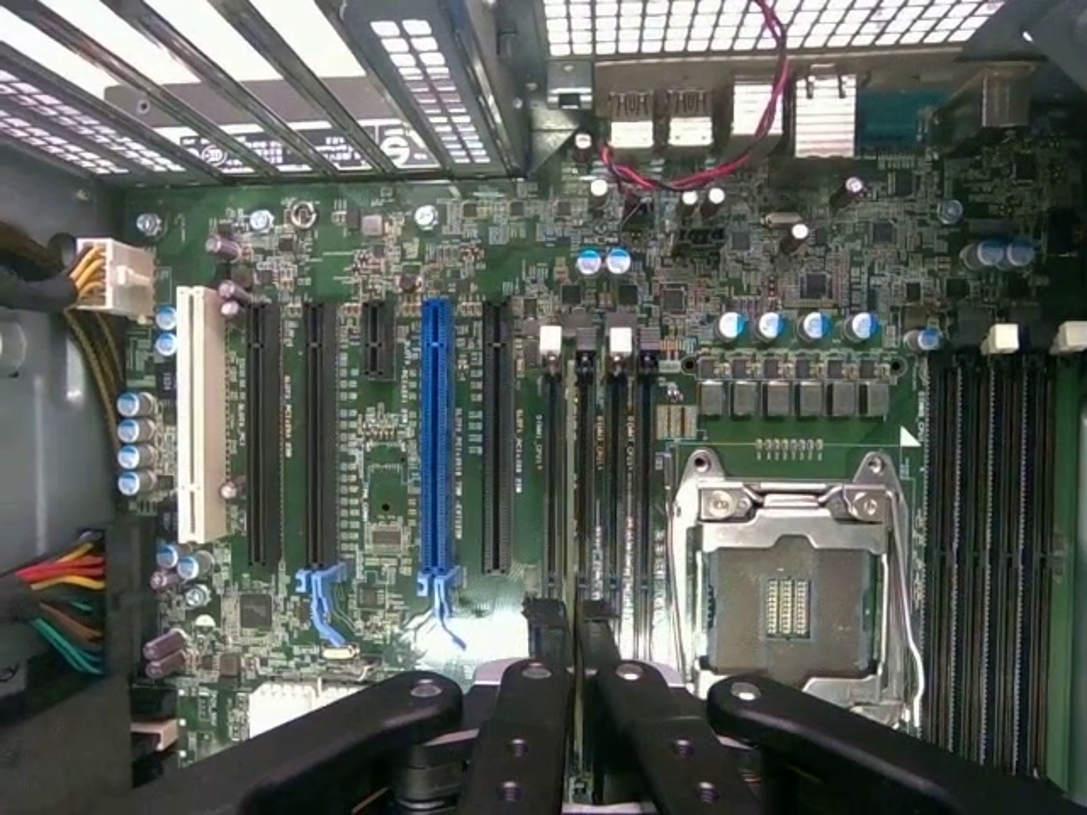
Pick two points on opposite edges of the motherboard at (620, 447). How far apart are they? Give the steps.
Real span ≈ 30.1 cm
Edges: (158, 456), (1049, 440)
Apparent span = √((1049 - 158)² + (456 - 440)²) = 891 px
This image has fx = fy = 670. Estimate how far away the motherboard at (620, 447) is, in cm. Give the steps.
Distance from the camera = focal length · real span / apparent span = 670 · 30.1 / 891 = 22.6 cm
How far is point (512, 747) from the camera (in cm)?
8.3
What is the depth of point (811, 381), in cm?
21.9
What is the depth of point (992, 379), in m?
0.212
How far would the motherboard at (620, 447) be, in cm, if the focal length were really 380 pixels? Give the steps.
Distance from the camera = focal length · real span / apparent span = 380 · 30.1 / 891 = 12.8 cm
